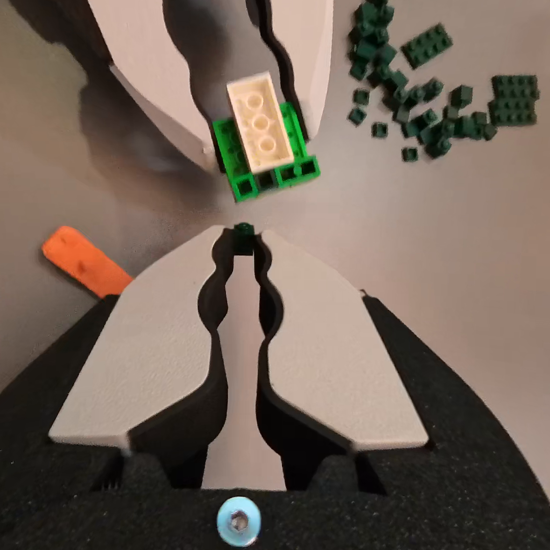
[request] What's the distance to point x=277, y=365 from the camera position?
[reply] Close to 7.7 cm.
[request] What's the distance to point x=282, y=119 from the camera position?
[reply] Close to 13.3 cm.
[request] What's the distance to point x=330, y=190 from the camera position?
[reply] Close to 20.6 cm.
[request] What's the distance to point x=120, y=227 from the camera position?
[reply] Close to 17.0 cm.
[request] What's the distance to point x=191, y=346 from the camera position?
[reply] Close to 7.9 cm.
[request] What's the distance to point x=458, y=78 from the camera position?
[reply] Close to 23.7 cm.
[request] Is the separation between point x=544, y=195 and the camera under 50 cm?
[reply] Yes.
